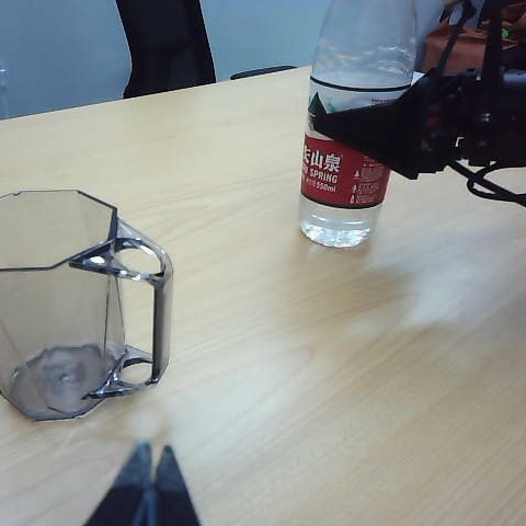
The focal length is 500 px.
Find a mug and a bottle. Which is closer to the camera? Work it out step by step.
Mug: at (53, 307), depth ≈ 22.3 cm
Bottle: at (342, 175), depth ≈ 37.3 cm
Compare the depths: 22.3 < 37.3
Answer: mug
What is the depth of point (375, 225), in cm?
44.6
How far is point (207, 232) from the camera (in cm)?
43.4
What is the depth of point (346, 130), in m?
0.345
